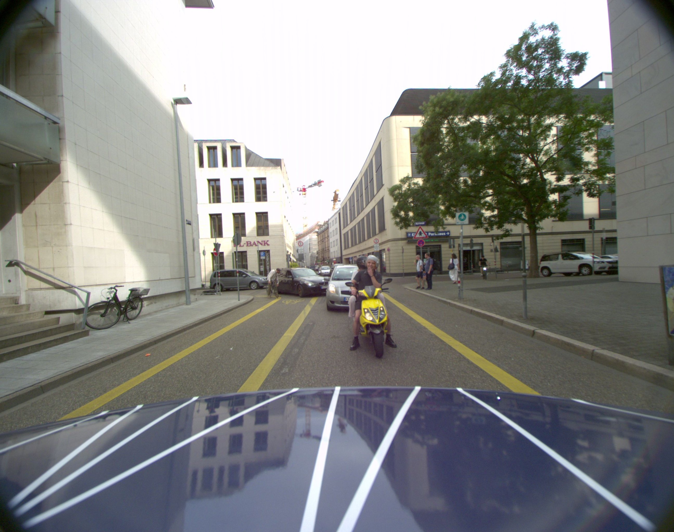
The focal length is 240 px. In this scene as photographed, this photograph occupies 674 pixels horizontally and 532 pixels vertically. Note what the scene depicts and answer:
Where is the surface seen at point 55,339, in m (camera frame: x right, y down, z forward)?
(-6.10, 1.53, 5.11)

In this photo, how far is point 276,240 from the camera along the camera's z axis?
25275mm

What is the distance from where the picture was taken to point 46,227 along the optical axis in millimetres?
5520

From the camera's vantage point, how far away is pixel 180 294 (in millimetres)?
9974

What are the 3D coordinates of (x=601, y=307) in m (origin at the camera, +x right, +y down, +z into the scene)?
(6.83, 1.01, 6.14)

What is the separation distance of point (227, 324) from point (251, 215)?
65.5 ft

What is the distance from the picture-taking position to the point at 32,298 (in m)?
5.54

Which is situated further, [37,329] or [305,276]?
[305,276]

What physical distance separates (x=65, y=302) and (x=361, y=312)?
7.01m

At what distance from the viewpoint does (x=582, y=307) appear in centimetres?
639

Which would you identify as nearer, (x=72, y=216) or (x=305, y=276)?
(x=72, y=216)

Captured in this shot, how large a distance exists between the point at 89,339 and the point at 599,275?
81.2 feet

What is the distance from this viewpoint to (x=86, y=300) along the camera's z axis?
563 cm

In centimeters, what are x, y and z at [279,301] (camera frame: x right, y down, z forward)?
(-289, 161, 1167)

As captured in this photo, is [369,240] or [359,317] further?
[369,240]

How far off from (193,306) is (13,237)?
5.51 metres

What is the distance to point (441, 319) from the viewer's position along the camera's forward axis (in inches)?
267

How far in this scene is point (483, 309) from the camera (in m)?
7.11

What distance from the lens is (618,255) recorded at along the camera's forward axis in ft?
30.5

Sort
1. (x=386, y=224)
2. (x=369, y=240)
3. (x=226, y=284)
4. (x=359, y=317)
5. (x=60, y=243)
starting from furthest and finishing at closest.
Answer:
(x=369, y=240), (x=386, y=224), (x=226, y=284), (x=60, y=243), (x=359, y=317)

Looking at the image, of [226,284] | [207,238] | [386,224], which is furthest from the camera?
[386,224]

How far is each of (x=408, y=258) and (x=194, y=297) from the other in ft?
69.3

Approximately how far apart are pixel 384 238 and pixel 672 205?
22.6 metres
